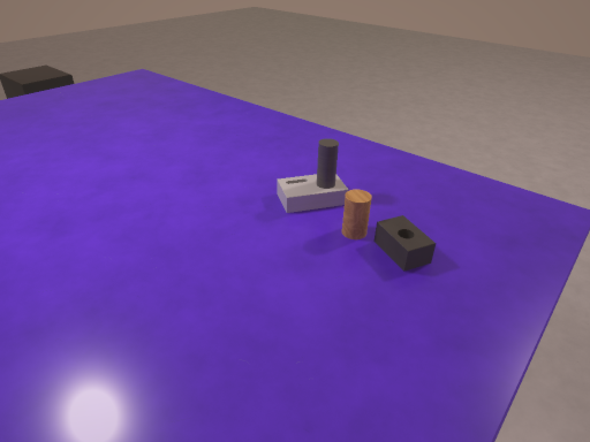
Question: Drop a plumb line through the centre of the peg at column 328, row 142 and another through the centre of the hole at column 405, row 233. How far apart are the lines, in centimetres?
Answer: 15.0cm

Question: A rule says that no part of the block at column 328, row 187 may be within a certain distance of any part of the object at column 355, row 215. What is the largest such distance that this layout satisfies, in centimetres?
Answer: 4.9cm

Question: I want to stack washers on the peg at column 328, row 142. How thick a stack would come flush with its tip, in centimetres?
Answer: 6.2cm

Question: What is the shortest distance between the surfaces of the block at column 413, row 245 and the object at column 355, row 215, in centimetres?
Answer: 1.3cm

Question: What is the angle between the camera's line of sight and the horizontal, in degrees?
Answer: 34 degrees

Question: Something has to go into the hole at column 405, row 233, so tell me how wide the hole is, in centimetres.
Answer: 1.9cm

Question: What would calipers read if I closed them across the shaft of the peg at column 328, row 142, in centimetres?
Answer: 2.6cm

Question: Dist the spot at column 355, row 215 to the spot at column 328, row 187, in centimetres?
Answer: 8.8cm

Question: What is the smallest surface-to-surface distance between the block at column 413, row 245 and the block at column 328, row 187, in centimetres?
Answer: 8.8cm

